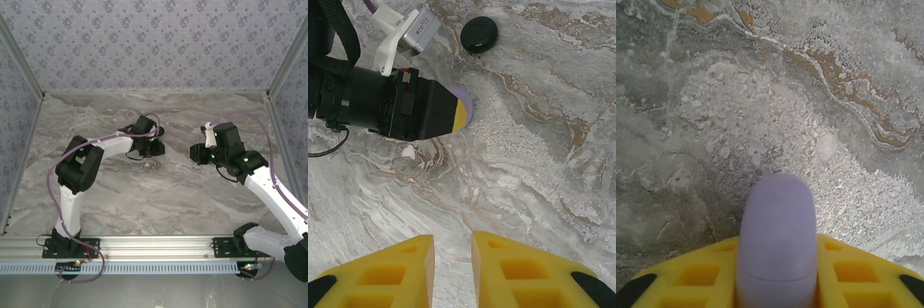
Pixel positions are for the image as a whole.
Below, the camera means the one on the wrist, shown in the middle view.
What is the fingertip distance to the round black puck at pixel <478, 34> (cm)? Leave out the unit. 30.0
